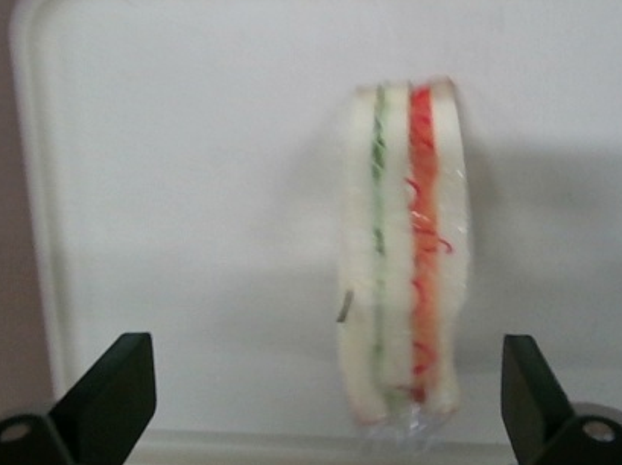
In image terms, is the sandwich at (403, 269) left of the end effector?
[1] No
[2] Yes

1

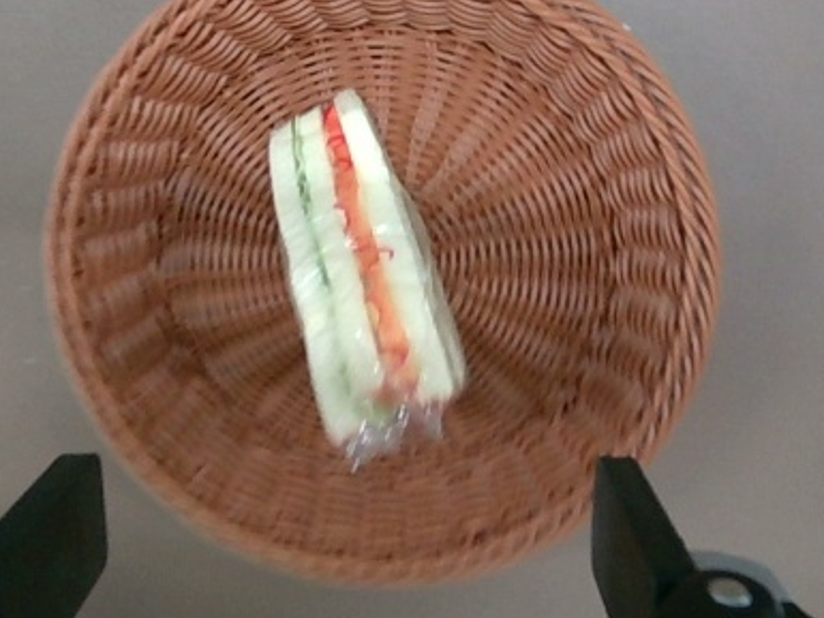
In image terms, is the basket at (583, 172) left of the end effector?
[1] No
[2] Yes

1

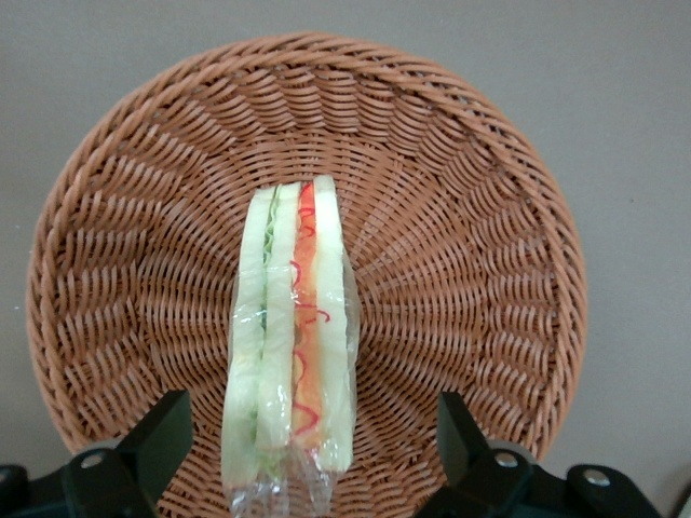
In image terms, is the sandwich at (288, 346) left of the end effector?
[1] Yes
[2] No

1

